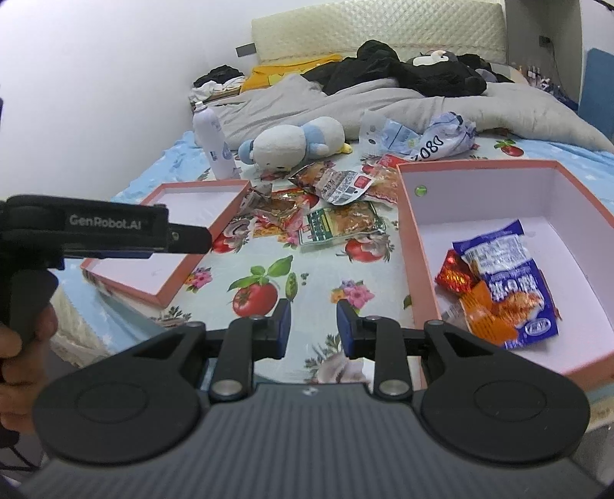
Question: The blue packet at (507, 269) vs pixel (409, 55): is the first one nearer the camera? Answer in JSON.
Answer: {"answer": true}

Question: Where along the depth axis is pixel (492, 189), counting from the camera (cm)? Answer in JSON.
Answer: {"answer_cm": 39.9}

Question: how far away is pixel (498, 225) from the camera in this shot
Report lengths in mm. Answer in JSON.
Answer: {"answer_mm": 419}

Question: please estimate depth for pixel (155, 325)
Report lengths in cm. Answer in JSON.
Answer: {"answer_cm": 37.6}

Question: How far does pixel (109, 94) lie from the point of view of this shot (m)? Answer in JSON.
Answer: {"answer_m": 1.139}

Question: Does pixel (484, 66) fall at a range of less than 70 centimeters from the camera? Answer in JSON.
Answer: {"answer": false}

